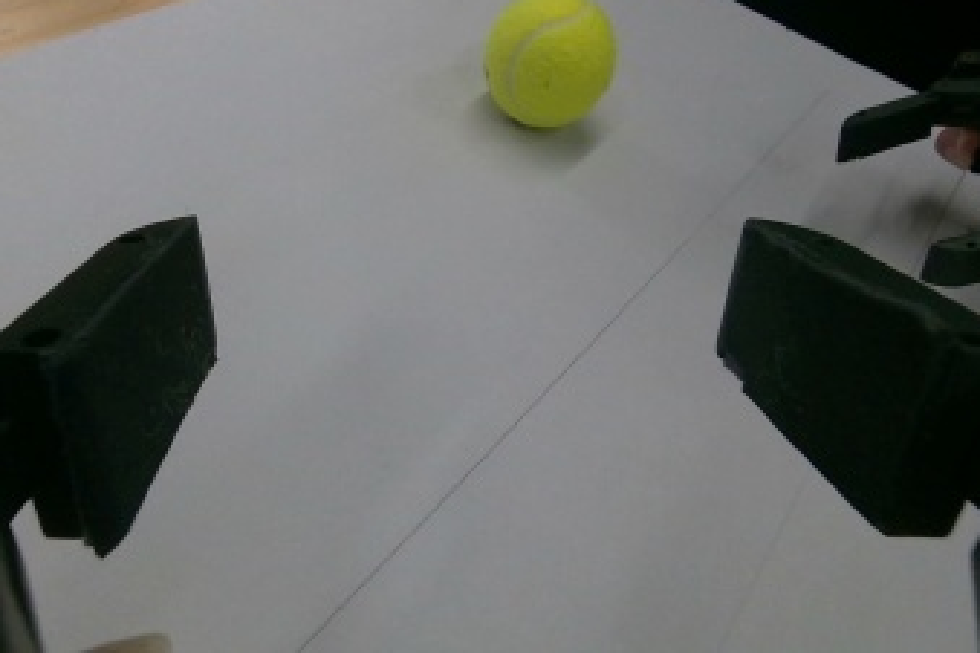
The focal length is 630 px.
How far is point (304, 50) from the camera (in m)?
0.350
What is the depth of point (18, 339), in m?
0.067
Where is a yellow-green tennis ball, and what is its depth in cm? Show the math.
Location: (547, 56)
Opposite edges: (487, 56), (614, 56)
Span in pixels = 614 - 487 = 127 px
Physical span ≈ 6.1 cm
Depth = focal length · physical span / span in pixels = 630 · 6.1 / 127 = 30.3 cm
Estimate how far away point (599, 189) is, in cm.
31.8
